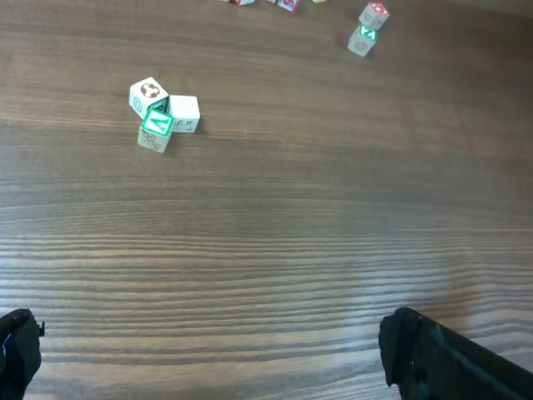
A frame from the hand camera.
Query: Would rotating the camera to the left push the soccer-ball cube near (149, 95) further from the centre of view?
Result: no
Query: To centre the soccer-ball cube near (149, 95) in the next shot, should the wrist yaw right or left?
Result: left
